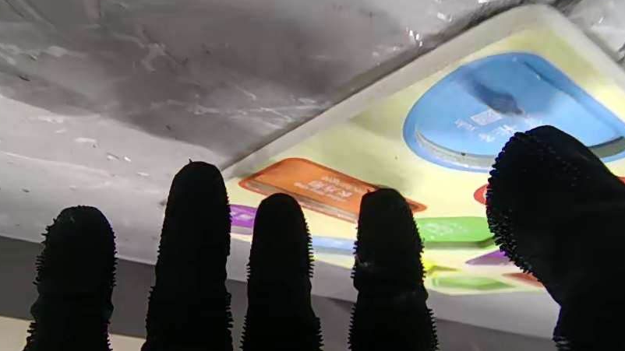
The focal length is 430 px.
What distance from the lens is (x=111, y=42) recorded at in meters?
0.09

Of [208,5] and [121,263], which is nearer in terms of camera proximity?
[208,5]

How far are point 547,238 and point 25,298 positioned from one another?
1.231 ft

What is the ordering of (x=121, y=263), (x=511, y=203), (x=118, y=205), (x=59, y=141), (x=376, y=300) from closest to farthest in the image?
(x=511, y=203)
(x=376, y=300)
(x=59, y=141)
(x=118, y=205)
(x=121, y=263)

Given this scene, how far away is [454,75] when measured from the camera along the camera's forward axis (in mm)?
92

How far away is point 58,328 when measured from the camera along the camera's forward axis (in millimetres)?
84

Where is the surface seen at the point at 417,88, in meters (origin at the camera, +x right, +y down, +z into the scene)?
(0.023, -0.019, 0.097)

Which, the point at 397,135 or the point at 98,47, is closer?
the point at 98,47

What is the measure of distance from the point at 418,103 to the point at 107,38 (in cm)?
7.1

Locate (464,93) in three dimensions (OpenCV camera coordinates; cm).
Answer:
(3.3, -1.8, 9.7)

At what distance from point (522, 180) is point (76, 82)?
102 millimetres

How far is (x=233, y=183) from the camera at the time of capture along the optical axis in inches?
6.30

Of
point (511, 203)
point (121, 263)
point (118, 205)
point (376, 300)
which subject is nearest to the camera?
point (511, 203)

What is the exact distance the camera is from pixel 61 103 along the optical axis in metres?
0.12

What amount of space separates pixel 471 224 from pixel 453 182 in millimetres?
42

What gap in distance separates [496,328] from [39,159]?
1.831 feet

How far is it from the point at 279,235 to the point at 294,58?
0.04 metres

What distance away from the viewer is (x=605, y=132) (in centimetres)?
10.6

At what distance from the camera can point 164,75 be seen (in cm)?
9.9

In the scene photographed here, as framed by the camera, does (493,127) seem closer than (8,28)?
No

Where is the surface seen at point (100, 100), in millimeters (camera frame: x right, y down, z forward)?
(-58, -21, 111)

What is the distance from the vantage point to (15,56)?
3.75 inches

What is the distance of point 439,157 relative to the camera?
12.3 centimetres
